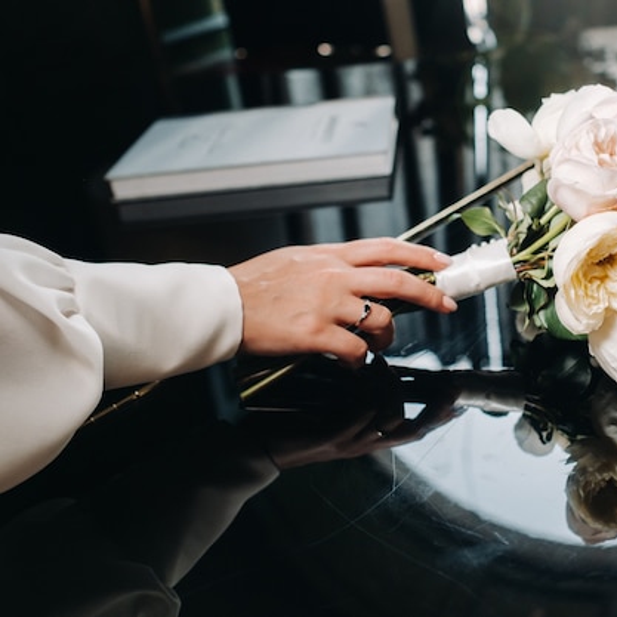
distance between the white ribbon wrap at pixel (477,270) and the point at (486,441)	170 millimetres
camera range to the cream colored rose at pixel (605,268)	959 millimetres
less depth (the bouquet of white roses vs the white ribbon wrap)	the bouquet of white roses
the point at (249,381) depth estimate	1034 millimetres
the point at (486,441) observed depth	959 millimetres
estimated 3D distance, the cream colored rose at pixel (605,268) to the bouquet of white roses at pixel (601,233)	38 millimetres
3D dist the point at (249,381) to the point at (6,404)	192 millimetres
